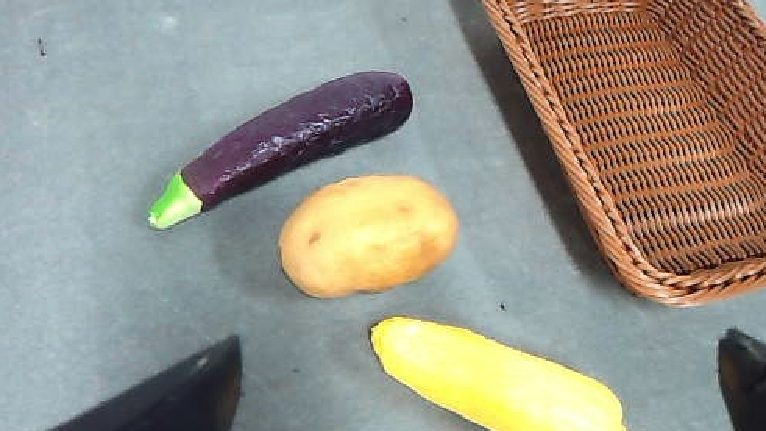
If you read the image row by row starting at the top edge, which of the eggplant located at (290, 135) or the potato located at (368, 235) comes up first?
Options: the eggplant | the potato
the eggplant
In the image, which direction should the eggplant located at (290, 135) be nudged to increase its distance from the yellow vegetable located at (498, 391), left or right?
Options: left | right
left
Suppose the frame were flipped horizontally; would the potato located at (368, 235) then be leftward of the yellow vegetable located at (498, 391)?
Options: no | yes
no
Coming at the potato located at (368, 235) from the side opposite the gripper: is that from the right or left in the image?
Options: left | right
left
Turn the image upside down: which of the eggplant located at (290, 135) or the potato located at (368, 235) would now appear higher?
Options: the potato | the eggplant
the potato
